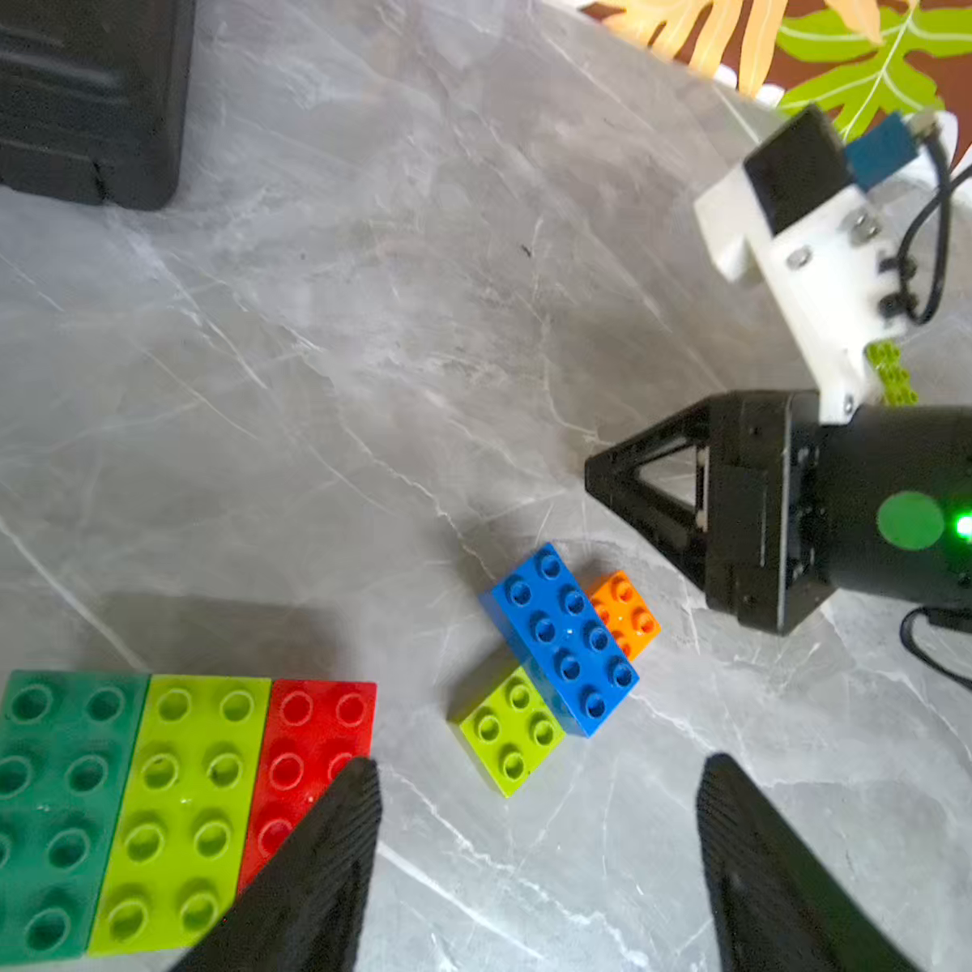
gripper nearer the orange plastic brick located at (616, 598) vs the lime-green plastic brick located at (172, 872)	lime-green plastic brick
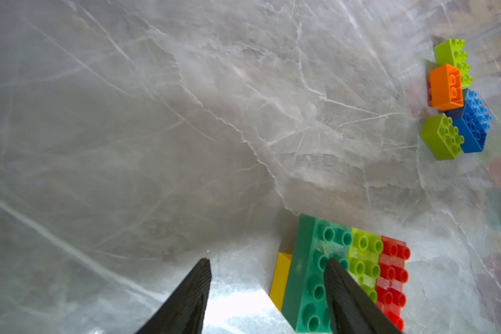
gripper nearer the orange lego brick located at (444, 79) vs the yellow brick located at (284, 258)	yellow brick
